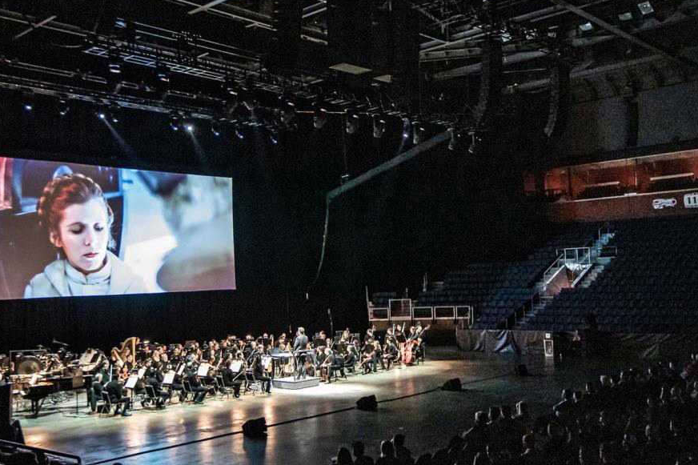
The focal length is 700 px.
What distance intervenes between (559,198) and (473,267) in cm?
492

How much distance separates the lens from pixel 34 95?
1599 cm

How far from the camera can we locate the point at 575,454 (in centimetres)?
443

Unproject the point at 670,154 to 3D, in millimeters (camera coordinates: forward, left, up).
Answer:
(23744, -11229, 2716)

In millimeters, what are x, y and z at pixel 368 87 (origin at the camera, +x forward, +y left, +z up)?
(14988, -429, 3099)

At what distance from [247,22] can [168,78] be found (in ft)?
7.75

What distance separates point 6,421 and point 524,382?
9.11 metres

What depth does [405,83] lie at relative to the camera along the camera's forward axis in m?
9.50

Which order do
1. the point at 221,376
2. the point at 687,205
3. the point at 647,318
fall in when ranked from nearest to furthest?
the point at 221,376, the point at 647,318, the point at 687,205

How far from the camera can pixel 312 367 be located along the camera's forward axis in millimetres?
16045

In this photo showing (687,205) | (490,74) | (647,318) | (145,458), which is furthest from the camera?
(687,205)

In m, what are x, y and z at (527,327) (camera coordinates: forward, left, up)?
(19.35, -4.99, -2.67)

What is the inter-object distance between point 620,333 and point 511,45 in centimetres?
789

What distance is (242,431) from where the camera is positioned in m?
10.3

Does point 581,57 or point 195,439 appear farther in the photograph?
point 581,57

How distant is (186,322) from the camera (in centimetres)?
1861

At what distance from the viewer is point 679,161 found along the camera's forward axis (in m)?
24.3

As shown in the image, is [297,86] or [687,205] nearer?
[297,86]

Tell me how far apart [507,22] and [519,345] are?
9.62 meters

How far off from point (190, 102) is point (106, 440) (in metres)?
10.2

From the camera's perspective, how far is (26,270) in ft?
50.7

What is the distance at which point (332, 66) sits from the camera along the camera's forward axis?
8.59m

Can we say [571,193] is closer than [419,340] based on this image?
No
